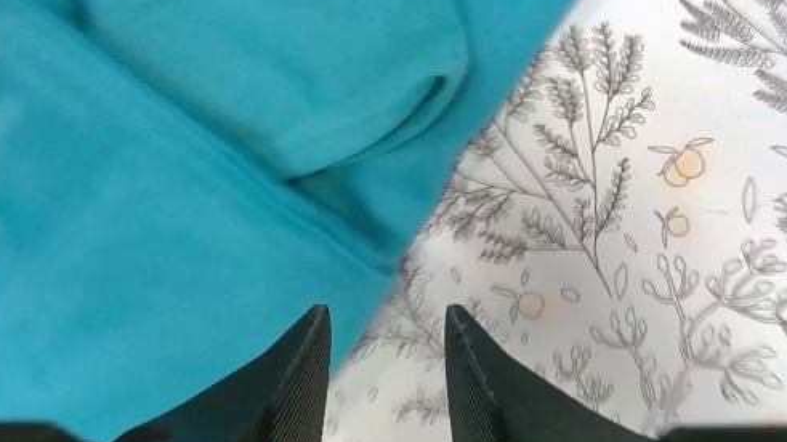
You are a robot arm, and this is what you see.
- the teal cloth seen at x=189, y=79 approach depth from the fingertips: 10.8 cm
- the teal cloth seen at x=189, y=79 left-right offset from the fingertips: left 7.2 cm
